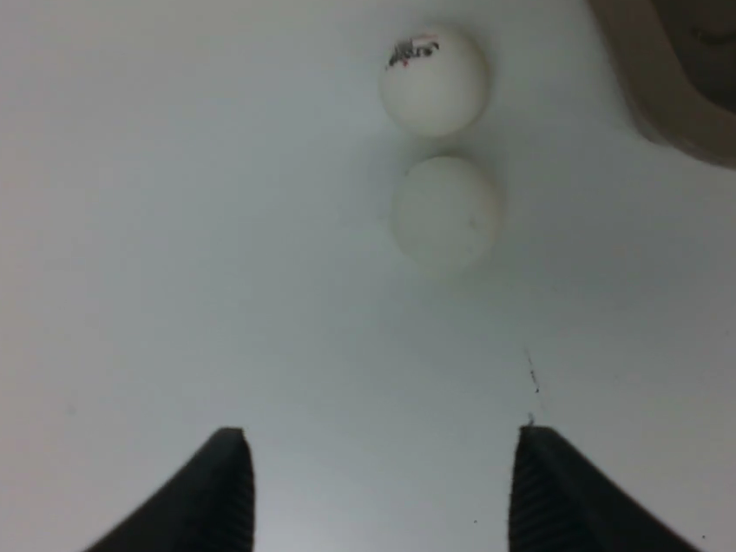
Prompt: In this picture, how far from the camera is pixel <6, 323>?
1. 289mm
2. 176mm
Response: 1.

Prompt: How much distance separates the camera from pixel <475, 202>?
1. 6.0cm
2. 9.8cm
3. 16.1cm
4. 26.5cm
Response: 4.

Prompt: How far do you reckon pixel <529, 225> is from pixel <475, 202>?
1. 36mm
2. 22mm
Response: 1.

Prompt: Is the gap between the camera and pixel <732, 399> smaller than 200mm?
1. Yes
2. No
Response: 2.

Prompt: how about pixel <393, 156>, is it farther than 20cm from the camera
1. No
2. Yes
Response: 2.

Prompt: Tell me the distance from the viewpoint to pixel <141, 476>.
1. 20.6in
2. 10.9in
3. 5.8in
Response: 2.

